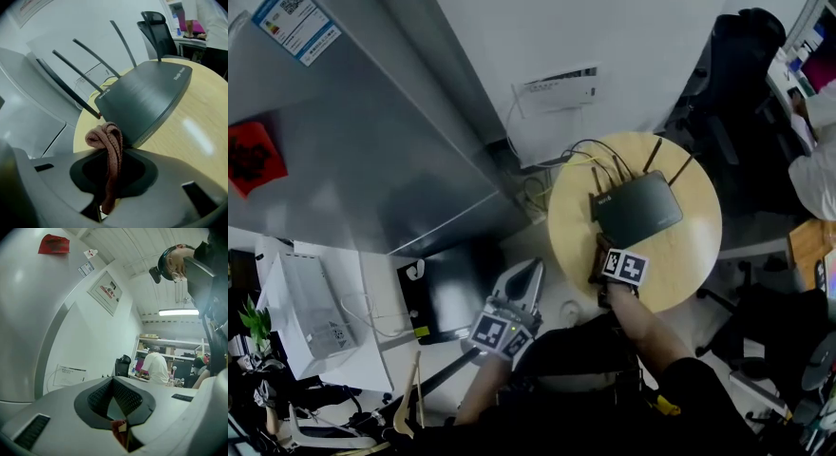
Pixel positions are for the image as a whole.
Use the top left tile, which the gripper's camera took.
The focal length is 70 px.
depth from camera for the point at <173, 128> approximately 9 centimetres
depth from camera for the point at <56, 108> approximately 39 centimetres
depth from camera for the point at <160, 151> approximately 9 centimetres
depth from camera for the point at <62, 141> approximately 40 centimetres
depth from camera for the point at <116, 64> approximately 53 centimetres
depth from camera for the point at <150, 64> approximately 17 centimetres
